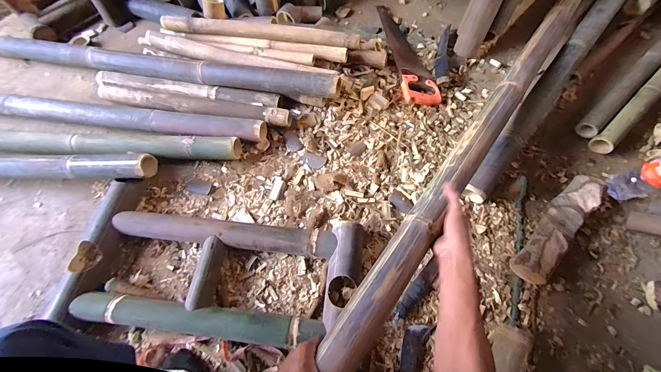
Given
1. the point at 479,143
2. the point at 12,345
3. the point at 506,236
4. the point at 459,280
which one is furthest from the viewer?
the point at 506,236

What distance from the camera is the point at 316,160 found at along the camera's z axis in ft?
2.742

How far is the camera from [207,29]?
90.2 centimetres

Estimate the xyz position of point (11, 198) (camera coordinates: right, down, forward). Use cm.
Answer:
(-92.0, 3.6, 81.3)

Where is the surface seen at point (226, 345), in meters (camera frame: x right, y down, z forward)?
(-0.232, 0.357, 0.631)

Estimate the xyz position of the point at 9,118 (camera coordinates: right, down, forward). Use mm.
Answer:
(-1070, -226, 940)

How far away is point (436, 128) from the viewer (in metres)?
0.860

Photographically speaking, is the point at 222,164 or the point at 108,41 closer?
the point at 222,164

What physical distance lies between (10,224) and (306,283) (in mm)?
840

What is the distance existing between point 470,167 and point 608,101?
23.07 inches

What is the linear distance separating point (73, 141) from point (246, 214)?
1.795ft

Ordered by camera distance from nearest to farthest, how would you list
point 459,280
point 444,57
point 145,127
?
point 459,280 < point 145,127 < point 444,57

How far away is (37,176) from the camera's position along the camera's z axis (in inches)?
32.55

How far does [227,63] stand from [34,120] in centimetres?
66.9

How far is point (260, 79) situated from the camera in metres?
0.822

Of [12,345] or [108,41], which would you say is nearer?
[12,345]

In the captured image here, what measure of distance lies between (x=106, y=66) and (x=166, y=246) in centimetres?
65.7

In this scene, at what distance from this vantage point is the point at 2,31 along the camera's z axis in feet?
3.708

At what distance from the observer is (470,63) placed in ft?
3.127

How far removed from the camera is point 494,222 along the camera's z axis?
29.34 inches

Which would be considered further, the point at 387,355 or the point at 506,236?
the point at 506,236

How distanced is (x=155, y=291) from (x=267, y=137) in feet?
1.649

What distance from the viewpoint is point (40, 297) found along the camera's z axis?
0.701 meters
